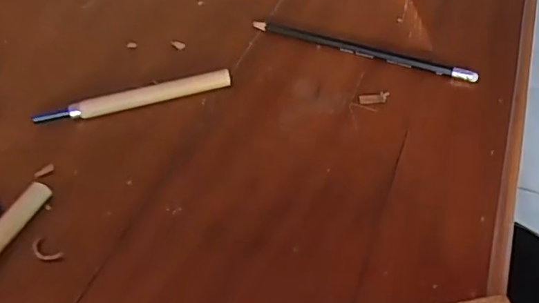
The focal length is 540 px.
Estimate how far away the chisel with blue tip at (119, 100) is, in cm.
36.8
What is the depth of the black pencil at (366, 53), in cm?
40.9
